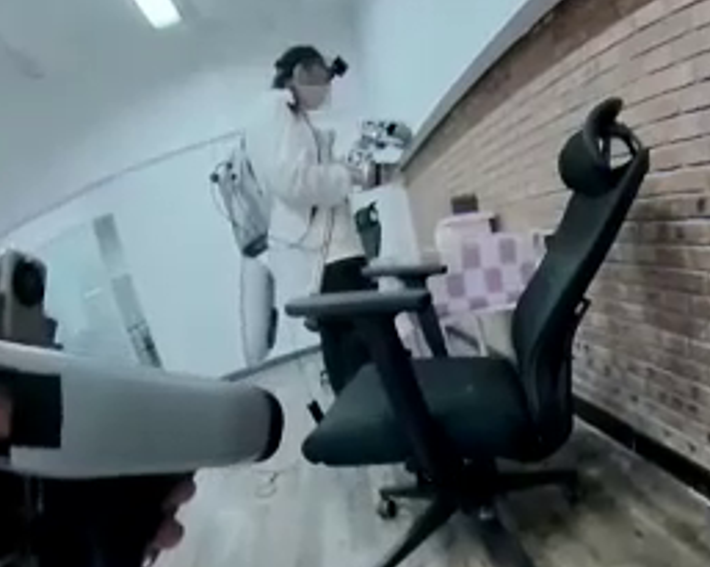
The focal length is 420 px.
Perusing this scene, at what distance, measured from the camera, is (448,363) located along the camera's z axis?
117.5 centimetres

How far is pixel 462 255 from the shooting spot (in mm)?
1430

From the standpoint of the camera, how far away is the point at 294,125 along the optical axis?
1548 mm

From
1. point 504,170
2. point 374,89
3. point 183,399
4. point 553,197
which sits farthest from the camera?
point 374,89

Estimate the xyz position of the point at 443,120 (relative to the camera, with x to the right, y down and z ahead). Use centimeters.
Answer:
(44.8, -95.2, 250.3)

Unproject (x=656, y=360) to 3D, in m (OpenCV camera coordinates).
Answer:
(0.817, 0.171, 0.952)

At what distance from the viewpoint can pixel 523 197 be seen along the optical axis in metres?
1.672

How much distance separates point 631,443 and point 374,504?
0.939 m

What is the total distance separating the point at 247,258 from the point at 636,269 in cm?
128.3

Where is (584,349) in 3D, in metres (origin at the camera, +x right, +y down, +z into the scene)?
(0.809, 0.205, 1.358)

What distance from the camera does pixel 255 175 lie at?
1550mm

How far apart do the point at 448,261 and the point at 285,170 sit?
1.956 feet

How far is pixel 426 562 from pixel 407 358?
0.647 m

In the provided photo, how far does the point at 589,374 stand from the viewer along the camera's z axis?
1.340 m

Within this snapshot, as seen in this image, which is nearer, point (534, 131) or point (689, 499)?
point (689, 499)

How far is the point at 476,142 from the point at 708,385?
1644mm

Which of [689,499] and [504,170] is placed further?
[504,170]

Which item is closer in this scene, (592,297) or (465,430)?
(465,430)

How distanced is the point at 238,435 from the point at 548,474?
1.133 m

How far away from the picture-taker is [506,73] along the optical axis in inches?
63.89

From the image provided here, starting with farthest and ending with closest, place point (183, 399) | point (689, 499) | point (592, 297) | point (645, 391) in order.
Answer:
point (592, 297) → point (645, 391) → point (689, 499) → point (183, 399)

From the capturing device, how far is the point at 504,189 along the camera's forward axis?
1.854m

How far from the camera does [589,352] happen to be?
1323 mm
